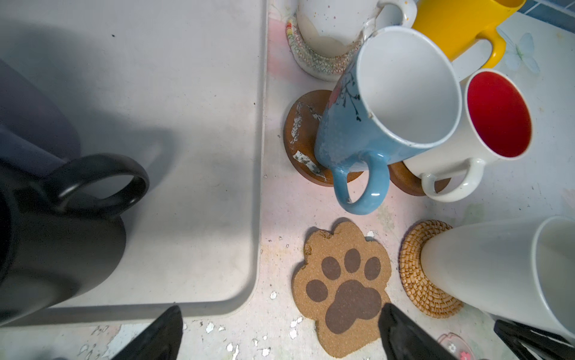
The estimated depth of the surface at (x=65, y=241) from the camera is 11.8 cm.
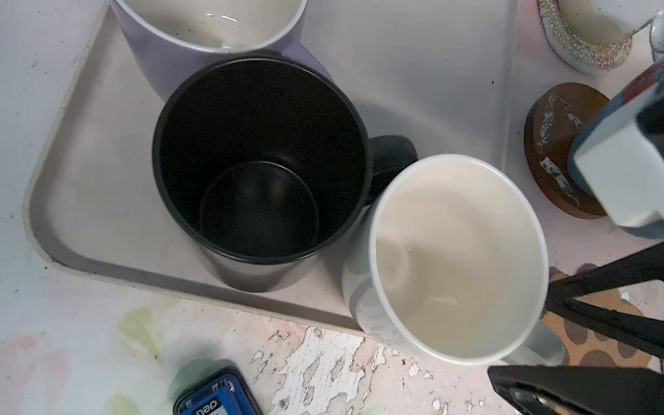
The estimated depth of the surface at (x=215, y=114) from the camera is 18.7 cm.
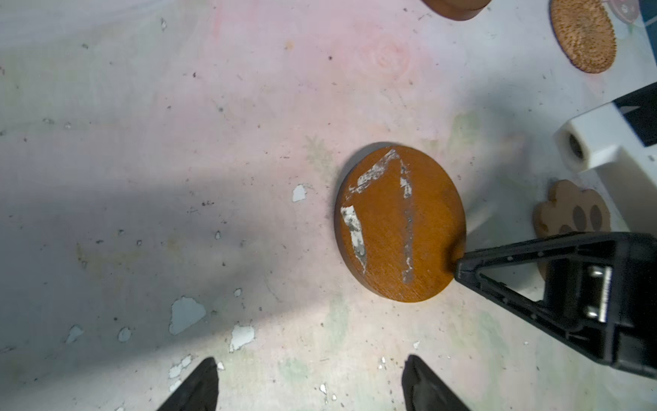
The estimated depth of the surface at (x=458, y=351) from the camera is 20.3 cm.
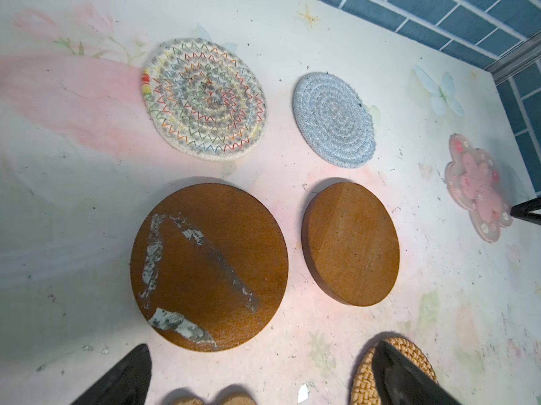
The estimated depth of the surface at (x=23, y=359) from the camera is 10.7 cm.
